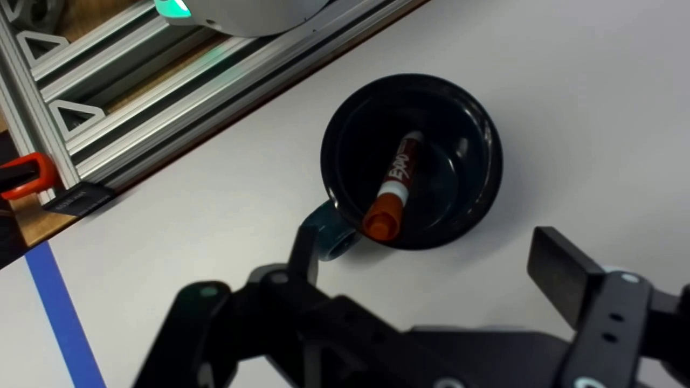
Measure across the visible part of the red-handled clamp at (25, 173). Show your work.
True size ≈ 2.9 cm
Endpoints: (20, 157), (32, 193)
Size in the image = sqrt((32 - 20)^2 + (193 - 157)^2) = 38 px
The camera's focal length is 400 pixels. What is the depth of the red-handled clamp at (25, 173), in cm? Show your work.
Distance = focal length * true size / size in the image = 400 * 2.9 / 38 = 30.5 cm
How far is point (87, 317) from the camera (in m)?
0.325
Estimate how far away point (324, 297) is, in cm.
10.3
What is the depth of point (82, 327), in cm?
32.4
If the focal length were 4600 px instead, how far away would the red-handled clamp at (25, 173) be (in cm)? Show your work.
Distance = focal length * true size / size in the image = 4600 * 2.9 / 38 = 351.1 cm
